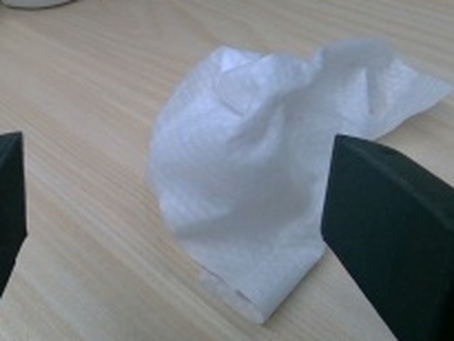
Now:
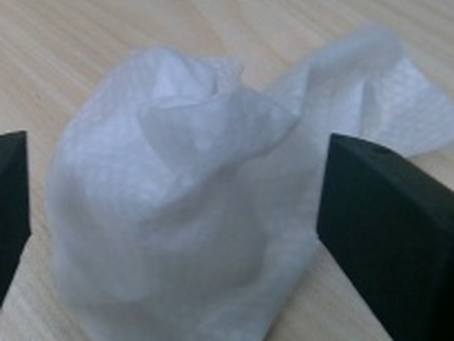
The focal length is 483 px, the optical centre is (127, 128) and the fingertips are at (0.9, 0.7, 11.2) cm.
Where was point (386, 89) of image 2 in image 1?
[386, 82]
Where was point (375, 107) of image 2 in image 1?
[379, 93]
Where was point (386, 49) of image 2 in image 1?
[380, 50]
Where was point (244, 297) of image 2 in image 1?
[303, 222]
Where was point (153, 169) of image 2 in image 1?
[228, 117]
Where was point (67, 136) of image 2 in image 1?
[160, 117]
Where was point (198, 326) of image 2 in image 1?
[272, 239]
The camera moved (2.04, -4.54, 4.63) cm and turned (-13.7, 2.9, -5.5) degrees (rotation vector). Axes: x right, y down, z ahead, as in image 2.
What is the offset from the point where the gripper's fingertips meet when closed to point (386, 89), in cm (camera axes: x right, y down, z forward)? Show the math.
Match in image 1: (386, 82)
Lens distortion: small
Without the rotation = (386, 82) rotated by (13.7, -2.9, 5.5) degrees = (375, -11)
Parallax in y = -11 - 89 = -100 px
Pixels from centre = -11 - 128 = -139 px
Depth = (focal length * move down - pixels from centre * move ahead) / parallax = (483 * (-4.54) - (-139) * 4.63) / (-100) = (-2192.82 - (-643.57)) / (-100) = -1549.25 / (-100) = 15.5 cm
Right of the camera = (x - centre x) * depth / focal length = (386 - 127) * 15.5 / 483 = 8.3 cm
Down from the camera = (y - centre y) * depth / focal length = (89 - 128) * 15.5 / 483 = -1.3 cm
From the fingertips = (right, down, depth) - fingertips = (8.3, -1.3, 15.5) - (0.9, 0.7, 11.2) = (7.4, -2.0, 4.3) cm
Would the fingertips close on that exact spot? no
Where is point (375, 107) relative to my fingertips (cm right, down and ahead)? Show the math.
Match in image 1: (379, 93)
Lens distortion: small
Without the rotation = (379, 93) rotated by (13.7, -2.9, 5.5) degrees = (366, -1)
Parallax in y = -1 - 107 = -108 px
Pixels from centre = -1 - 128 = -129 px
Depth = (focal length * move down - pixels from centre * move ahead) / parallax = (483 * (-4.54) - (-129) * 4.63) / (-108) = (-2192.82 - (-597.27)) / (-108) = -1595.55 / (-108) = 14.8 cm
Right of the camera = (x - centre x) * depth / focal length = (375 - 127) * 14.8 / 483 = 7.6 cm
Down from the camera = (y - centre y) * depth / focal length = (107 - 128) * 14.8 / 483 = -0.6 cm
From the fingertips = (right, down, depth) - fingertips = (7.6, -0.6, 14.8) - (0.9, 0.7, 11.2) = (6.7, -1.3, 3.6) cm
Would the fingertips close on that exact spot? no
